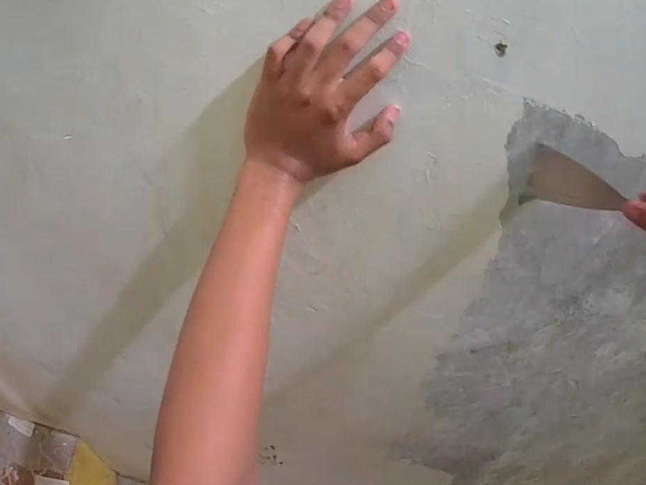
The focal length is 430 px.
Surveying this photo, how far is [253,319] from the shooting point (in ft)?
0.886

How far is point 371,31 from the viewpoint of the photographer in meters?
0.290

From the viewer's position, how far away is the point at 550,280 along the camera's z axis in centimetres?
44.9

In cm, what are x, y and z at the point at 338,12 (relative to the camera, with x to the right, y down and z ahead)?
(0.6, -16.7, 28.6)

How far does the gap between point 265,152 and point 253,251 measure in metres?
0.091

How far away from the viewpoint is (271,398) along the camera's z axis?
611 mm

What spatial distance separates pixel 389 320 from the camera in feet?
1.640

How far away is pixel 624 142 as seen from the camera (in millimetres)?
334

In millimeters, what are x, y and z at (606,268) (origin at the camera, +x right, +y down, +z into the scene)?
(335, 39, 436)

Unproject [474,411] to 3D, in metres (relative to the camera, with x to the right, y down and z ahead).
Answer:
(0.234, 0.283, 0.639)

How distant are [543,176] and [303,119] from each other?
0.736 feet

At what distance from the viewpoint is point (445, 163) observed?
14.67 inches

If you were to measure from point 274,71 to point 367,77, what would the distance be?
0.231 feet

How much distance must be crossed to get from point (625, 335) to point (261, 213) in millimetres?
552

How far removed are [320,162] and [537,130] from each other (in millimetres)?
195

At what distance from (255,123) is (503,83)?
208 millimetres

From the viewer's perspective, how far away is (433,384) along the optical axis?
583 millimetres

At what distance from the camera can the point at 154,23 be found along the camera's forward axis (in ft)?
1.006
